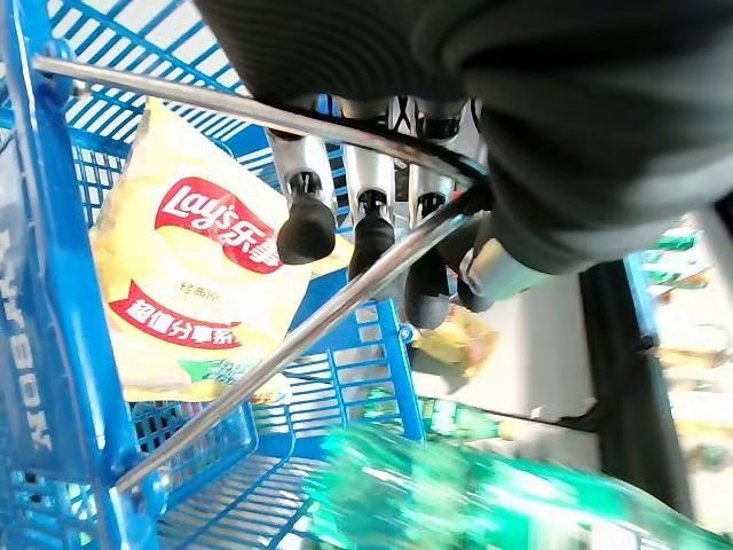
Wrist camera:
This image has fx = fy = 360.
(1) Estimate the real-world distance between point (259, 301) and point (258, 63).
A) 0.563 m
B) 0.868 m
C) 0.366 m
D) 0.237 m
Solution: D)
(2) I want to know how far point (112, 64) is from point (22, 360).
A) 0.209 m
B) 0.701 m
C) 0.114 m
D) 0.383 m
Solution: A)
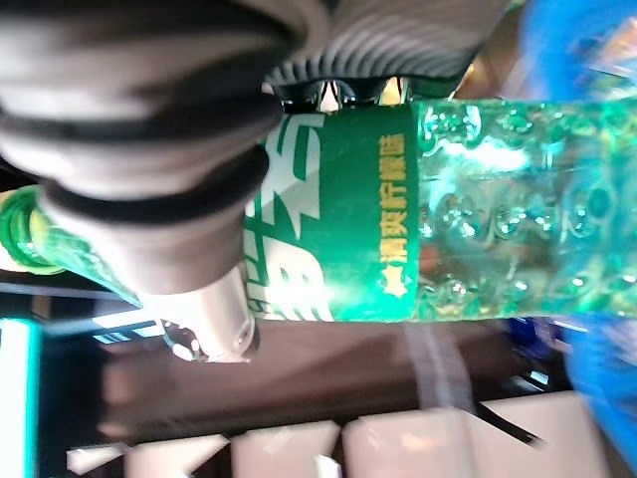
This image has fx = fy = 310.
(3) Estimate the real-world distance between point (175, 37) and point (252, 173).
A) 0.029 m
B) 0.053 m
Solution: A)
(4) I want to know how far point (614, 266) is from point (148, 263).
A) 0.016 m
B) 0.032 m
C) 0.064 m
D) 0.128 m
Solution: D)
